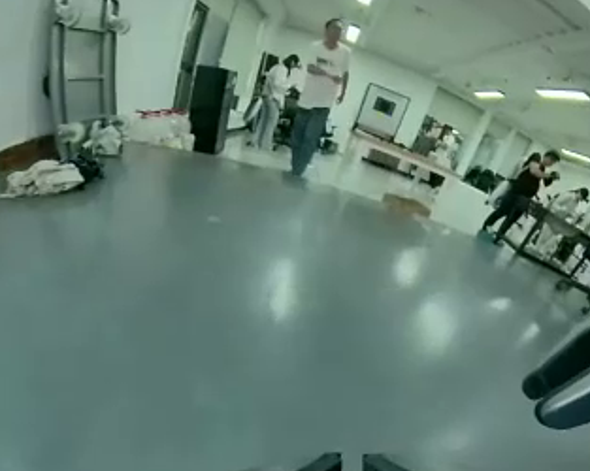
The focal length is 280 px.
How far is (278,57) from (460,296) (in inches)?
250.70

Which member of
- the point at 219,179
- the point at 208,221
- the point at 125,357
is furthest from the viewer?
the point at 219,179

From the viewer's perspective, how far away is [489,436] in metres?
0.452

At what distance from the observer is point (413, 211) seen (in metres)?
2.660

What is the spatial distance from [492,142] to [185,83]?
6.901 metres

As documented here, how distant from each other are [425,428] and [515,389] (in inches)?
16.22

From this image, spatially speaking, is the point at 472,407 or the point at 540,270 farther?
the point at 540,270

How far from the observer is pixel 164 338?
0.603 meters

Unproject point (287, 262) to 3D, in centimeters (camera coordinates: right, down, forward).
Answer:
(-2.8, 9.7, 104.3)

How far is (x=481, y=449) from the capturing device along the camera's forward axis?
0.420 meters

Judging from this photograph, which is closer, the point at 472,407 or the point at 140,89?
the point at 472,407

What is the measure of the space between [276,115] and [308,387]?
15.917 ft

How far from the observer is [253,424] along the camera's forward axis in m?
0.443

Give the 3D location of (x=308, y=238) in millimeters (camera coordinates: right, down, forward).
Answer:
(58, 11, 1297)

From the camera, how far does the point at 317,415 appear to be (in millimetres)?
481

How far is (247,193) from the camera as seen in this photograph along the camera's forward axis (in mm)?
1732

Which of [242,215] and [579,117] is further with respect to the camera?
[579,117]

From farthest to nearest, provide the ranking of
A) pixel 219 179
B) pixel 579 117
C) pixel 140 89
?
pixel 579 117
pixel 140 89
pixel 219 179

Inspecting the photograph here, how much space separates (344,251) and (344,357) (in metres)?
0.654

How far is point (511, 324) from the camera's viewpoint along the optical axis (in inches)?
38.69

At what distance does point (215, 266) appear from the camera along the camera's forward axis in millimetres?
922

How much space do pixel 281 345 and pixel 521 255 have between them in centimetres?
285.9

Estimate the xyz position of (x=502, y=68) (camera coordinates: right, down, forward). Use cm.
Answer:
(330.0, -313.4, 406.5)
